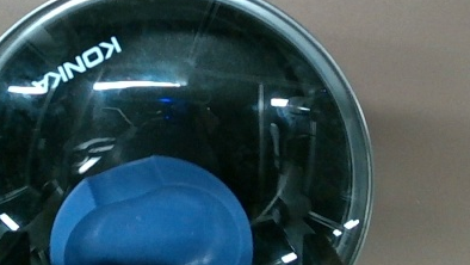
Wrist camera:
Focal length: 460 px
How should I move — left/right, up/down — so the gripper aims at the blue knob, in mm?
3 millimeters left and 15 millimeters up
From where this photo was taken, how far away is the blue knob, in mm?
137 millimeters
